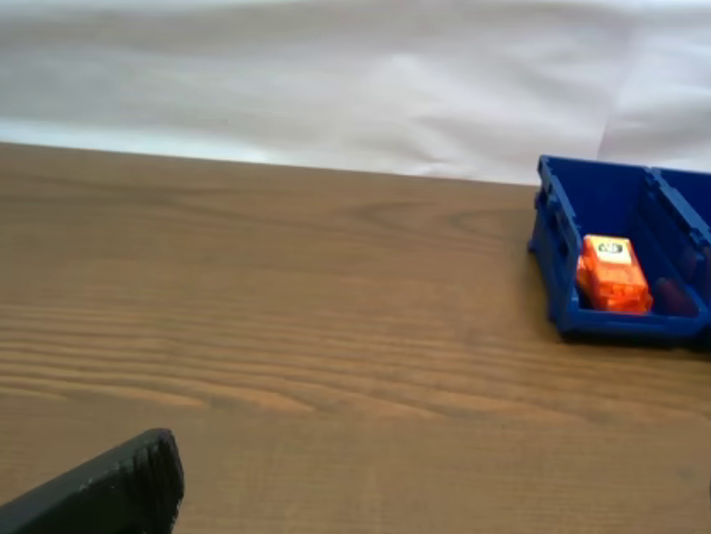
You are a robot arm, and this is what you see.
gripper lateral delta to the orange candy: 4.2 inches to the right
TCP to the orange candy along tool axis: 11.0 inches
